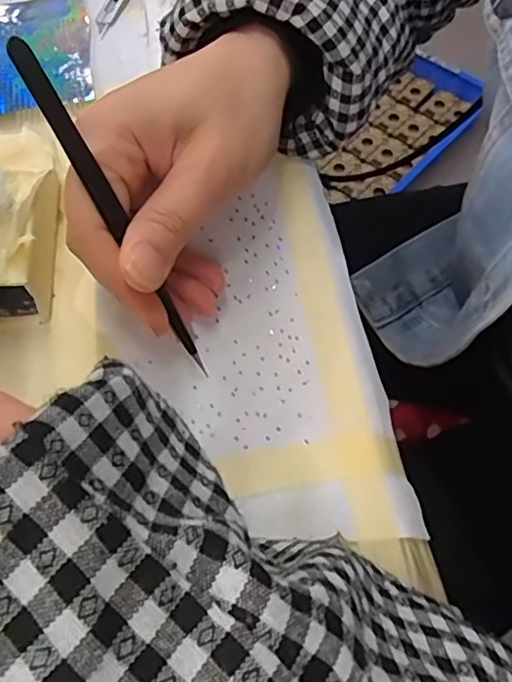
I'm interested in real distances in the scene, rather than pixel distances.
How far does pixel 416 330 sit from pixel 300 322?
0.211 meters

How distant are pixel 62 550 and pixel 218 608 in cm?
2.9

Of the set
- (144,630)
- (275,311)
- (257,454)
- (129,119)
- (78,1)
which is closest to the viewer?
(144,630)

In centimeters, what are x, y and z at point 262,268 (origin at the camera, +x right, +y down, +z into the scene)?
(0.3, -3.3, 26.1)

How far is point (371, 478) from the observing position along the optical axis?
0.729 ft

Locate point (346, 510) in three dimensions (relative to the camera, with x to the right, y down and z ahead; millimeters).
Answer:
(31, 59, 215)

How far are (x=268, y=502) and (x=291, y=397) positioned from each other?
4.0cm

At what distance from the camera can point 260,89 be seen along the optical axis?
8.52 inches

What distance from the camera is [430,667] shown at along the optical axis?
0.489ft

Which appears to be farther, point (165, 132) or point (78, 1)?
point (78, 1)

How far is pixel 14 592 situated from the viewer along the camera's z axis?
0.314ft

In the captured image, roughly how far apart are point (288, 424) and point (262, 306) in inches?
2.06

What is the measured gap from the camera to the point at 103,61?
1.060 ft

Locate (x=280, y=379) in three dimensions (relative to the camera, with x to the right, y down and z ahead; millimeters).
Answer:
(9, 15, 236)

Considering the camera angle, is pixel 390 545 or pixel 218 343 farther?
pixel 218 343

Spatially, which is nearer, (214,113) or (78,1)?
(214,113)

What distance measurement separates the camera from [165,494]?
0.123 meters

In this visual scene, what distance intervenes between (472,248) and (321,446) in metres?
0.147

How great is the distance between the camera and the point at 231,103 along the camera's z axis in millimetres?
206

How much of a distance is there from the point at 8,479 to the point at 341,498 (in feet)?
0.468

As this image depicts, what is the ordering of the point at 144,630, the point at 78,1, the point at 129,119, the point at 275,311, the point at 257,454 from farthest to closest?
1. the point at 78,1
2. the point at 275,311
3. the point at 257,454
4. the point at 129,119
5. the point at 144,630

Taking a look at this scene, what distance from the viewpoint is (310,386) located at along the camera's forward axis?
0.236 meters

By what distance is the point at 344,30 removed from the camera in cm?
23.4
